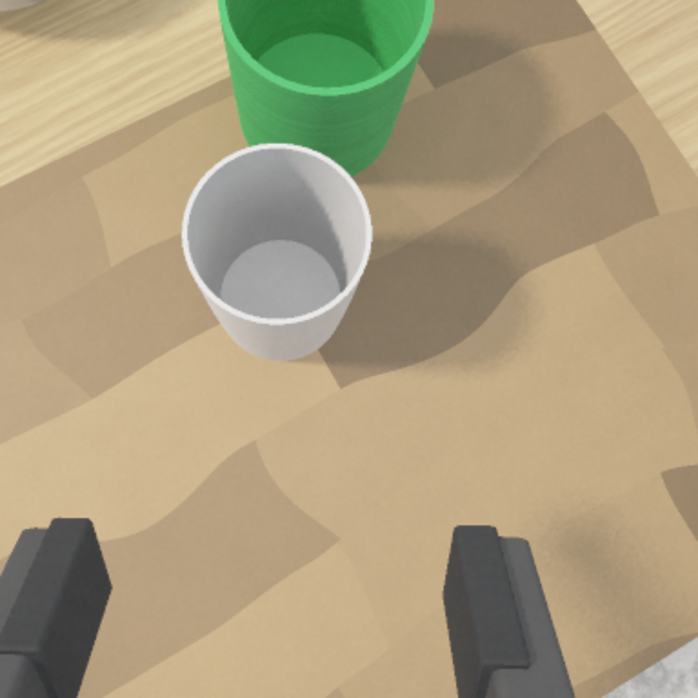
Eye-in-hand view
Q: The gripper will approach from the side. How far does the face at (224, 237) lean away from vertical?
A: 2 degrees
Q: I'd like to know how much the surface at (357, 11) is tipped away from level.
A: 88 degrees
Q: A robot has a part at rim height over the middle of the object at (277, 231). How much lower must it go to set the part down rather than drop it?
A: 8.3 centimetres
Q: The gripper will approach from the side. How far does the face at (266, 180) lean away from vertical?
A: 1 degree
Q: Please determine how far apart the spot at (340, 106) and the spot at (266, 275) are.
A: 8.4 centimetres
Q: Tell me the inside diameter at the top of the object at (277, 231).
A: 5.6 centimetres
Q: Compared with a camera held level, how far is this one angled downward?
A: 79 degrees
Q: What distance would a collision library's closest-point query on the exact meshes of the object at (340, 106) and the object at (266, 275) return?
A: 2.4 centimetres
